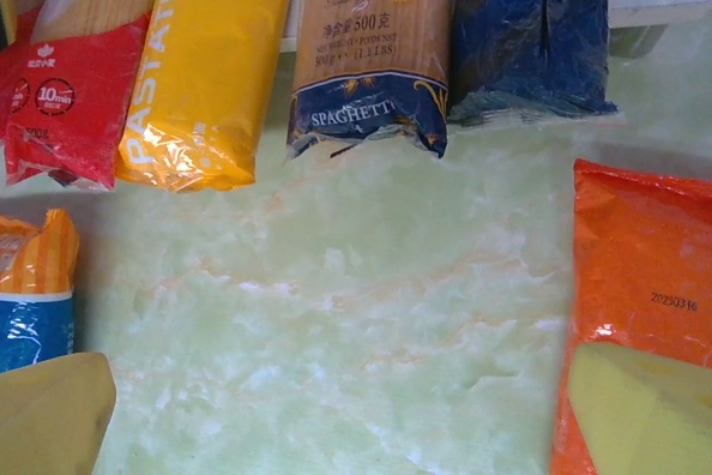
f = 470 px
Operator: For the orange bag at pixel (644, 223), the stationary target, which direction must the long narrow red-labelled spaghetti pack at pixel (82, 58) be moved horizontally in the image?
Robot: right
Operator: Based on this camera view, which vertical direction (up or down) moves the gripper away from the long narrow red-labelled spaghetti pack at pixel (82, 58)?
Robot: down
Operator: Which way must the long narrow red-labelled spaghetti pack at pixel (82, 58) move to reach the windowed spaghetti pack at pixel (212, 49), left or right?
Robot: right
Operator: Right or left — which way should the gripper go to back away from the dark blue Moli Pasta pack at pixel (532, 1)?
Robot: left
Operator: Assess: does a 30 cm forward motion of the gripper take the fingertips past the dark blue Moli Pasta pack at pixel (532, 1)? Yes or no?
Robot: yes
